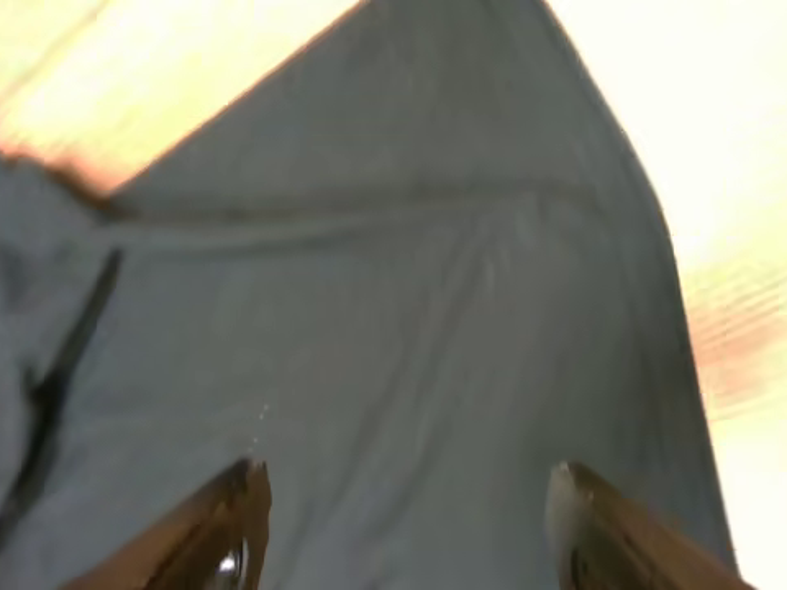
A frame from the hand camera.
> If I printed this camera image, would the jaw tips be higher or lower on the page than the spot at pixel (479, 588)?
The jaw tips are higher in the camera image.
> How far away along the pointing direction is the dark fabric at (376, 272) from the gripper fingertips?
Looks like 20.9 cm.
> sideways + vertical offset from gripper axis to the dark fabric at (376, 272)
Shift 1.9 cm to the left and 4.5 cm down.
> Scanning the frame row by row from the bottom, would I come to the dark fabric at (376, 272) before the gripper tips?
No.
